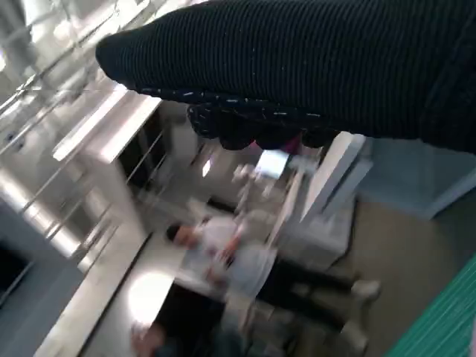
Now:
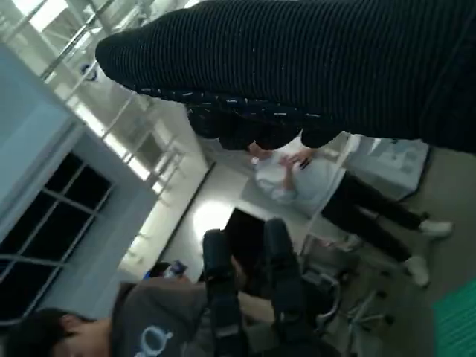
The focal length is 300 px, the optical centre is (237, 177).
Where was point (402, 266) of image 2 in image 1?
[341, 332]
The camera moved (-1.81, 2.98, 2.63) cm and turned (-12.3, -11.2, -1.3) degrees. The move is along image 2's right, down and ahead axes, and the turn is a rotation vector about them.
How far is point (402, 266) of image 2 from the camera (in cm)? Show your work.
In image 1: (341, 332)
Lens distortion: small
Corrected for the turn = (341, 332) rotated by (12.3, 11.2, 1.3) degrees = (397, 270)
Disparity in x = 397 − 402 = -5 px, too small to triangulate
Estimated depth ≈ 152.4 cm
